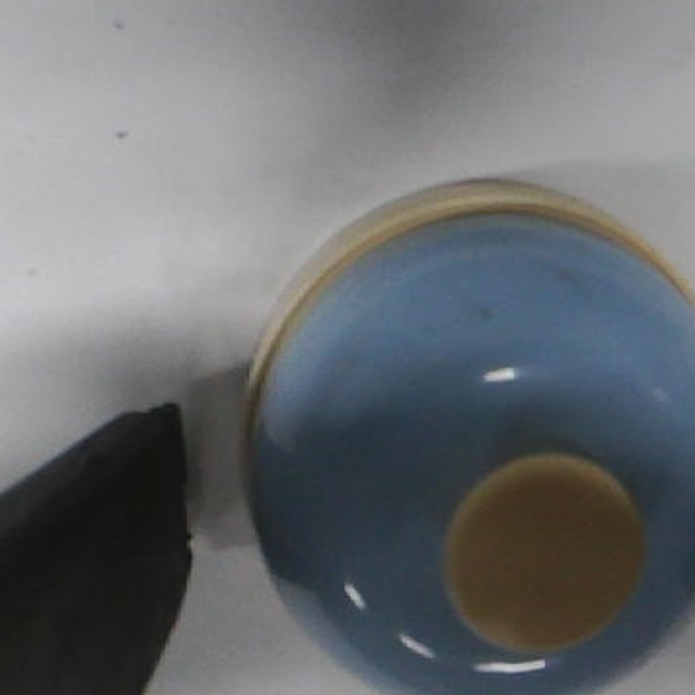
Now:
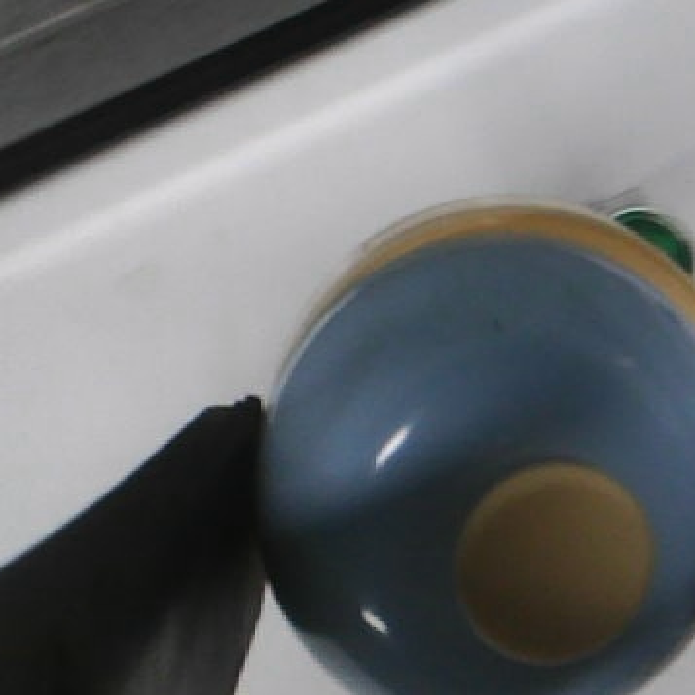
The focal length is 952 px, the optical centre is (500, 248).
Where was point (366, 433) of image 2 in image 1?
moved
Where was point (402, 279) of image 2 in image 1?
moved
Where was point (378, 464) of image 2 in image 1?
moved
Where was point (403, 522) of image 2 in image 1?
moved
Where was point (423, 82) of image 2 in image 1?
out of view
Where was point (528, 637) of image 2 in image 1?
moved
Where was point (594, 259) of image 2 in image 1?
moved
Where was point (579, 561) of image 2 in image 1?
moved
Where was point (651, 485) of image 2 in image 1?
moved
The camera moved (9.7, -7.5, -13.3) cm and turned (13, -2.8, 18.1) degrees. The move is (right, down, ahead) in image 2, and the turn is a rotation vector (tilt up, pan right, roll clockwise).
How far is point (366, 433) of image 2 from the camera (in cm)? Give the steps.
In image 1: it moved, so can't triangulate
Depth by eye ≈ 9.4 cm
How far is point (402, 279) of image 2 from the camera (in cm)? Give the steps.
In image 1: it moved, so can't triangulate
Depth by eye ≈ 10.0 cm
